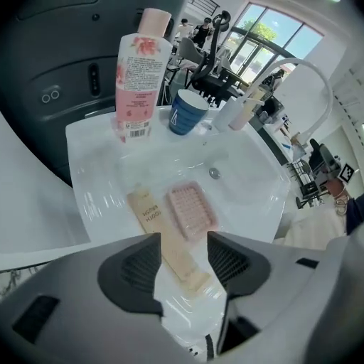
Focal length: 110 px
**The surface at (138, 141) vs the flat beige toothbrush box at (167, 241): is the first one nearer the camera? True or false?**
false

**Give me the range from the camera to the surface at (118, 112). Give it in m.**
0.14 metres

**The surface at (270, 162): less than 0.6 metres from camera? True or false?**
true

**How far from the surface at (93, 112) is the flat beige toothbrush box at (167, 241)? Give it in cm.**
37 centimetres

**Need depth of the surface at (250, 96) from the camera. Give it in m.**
0.32 metres

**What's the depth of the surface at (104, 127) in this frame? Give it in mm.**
180 millimetres

